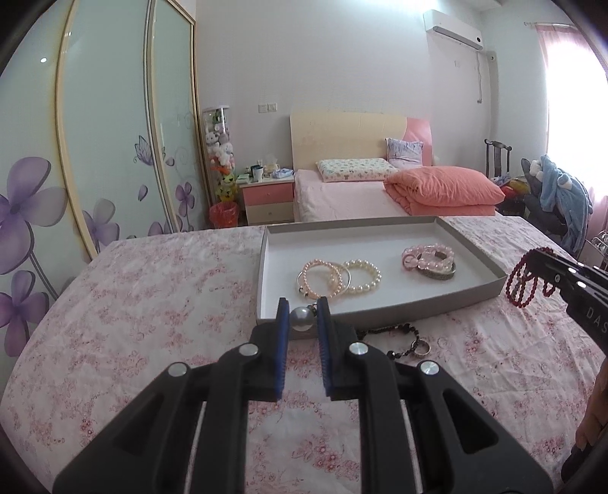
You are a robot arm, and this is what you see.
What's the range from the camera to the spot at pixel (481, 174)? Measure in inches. Approximately 45.5 in
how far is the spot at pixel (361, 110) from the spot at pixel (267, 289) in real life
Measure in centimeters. Approximately 229.0 cm
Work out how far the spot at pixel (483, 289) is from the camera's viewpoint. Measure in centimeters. Approximately 22.5 cm
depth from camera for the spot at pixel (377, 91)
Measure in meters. Approximately 1.879 m
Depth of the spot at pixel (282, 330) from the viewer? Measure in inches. Approximately 3.5 in
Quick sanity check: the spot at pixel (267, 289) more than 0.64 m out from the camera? Nope
